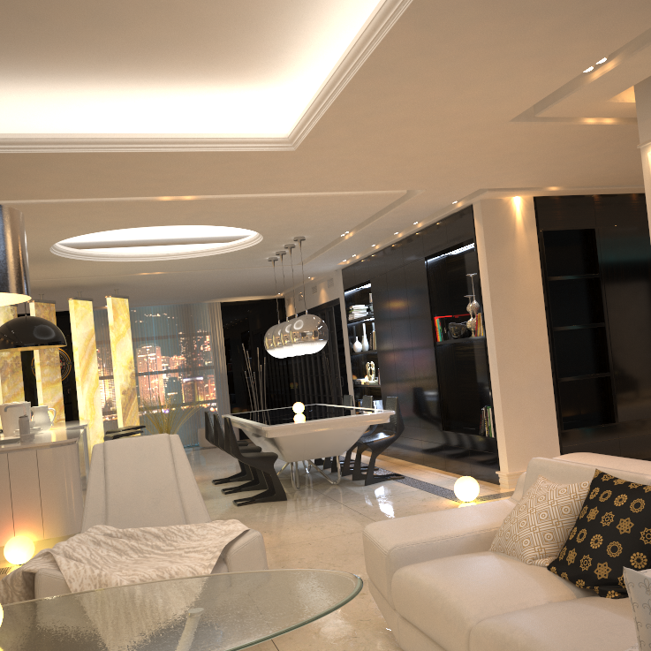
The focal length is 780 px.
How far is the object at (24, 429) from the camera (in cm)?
653.1
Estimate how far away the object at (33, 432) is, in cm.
750.9
